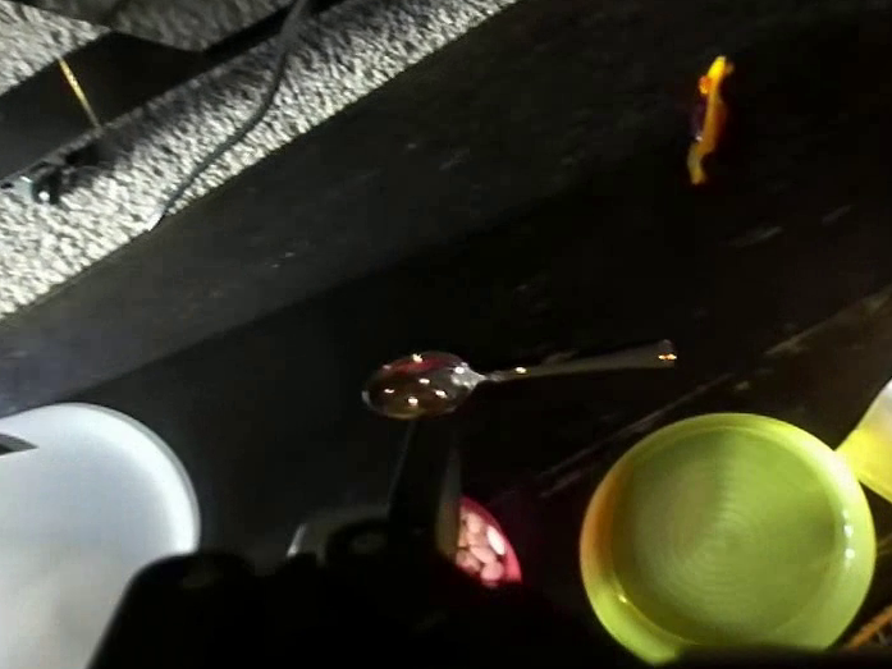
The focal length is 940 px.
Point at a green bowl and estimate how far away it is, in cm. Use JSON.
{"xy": [727, 525], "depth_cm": 62.7}
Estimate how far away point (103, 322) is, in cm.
61.6
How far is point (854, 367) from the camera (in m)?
0.60
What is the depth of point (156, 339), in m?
0.62
